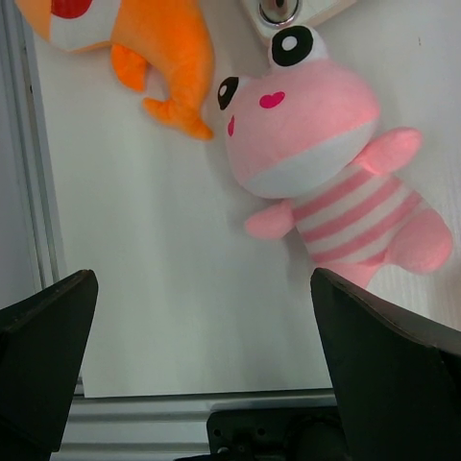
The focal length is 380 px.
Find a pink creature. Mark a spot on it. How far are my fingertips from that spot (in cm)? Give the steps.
Where the fingertips would meet: pixel (202, 279), depth ≈ 14.9 cm
Pink creature: pixel (303, 149), depth ≈ 24.1 cm
Forward = object depth - fingertip depth = 24.1 - 14.9 = 9.2 cm
Right of the fingertips ≈ 6.5 cm
Down from the fingertips ≈ -7.2 cm
Total distance = √(forward² + right² + down²) = √(9.2² + 6.5² + (-7.2)²) = 13.4 cm
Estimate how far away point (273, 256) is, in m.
0.331
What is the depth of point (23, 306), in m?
0.103
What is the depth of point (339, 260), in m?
0.271
